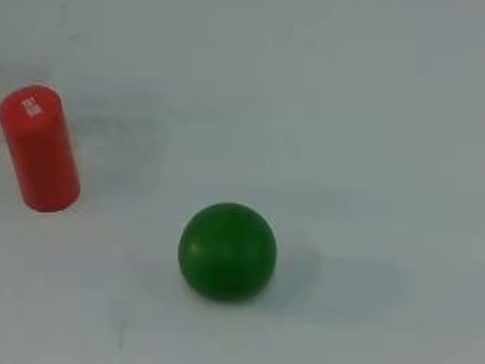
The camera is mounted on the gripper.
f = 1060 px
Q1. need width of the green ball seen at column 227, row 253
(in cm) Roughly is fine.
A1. About 4 centimetres.

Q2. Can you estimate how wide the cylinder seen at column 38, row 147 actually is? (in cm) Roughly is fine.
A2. About 3 centimetres, judging by the image.

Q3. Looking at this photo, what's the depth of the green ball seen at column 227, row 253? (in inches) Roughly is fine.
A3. The depth is 18 inches.

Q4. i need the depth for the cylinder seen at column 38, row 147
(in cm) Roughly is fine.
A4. Somewhere near 48 centimetres.

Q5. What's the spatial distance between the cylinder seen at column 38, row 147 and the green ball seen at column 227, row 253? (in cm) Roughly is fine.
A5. I'd say 10 centimetres.

